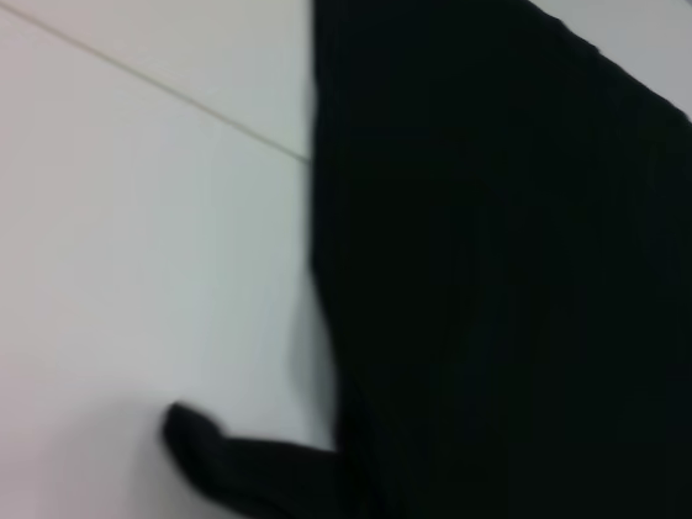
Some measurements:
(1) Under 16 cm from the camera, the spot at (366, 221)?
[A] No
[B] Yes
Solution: A
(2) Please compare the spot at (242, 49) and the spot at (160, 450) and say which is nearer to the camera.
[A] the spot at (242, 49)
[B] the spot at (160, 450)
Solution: B
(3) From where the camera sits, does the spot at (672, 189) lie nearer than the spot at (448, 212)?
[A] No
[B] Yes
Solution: A
